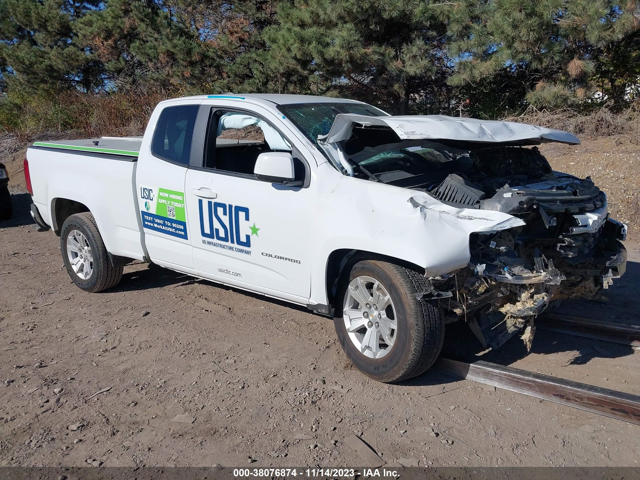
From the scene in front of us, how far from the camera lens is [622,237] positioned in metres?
4.67

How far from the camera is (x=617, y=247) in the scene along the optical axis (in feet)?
15.1

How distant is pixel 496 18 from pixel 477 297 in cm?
684

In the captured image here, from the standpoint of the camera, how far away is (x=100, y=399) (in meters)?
3.96

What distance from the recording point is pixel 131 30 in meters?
15.5

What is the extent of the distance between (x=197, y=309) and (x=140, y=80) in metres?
12.4

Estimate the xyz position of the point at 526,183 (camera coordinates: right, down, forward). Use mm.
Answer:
(1619, -442, 4383)

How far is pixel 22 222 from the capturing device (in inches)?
404

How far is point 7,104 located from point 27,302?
16648 mm

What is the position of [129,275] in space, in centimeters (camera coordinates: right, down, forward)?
(-233, 43, 685)

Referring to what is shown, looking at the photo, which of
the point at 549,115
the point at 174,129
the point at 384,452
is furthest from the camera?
the point at 549,115

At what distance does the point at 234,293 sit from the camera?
6.09 metres

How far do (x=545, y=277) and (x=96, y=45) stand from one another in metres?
16.8

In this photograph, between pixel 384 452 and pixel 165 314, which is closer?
pixel 384 452

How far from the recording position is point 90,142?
6742 mm

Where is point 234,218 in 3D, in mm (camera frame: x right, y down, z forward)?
(-709, -176, 4633)

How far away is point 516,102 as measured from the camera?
11.4 meters

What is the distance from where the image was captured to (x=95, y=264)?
19.6 ft

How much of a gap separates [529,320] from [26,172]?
19.2 feet

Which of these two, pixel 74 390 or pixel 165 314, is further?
pixel 165 314

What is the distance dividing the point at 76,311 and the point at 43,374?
4.72 feet

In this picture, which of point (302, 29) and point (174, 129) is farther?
point (302, 29)

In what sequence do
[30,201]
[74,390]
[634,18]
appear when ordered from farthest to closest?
[30,201] → [634,18] → [74,390]
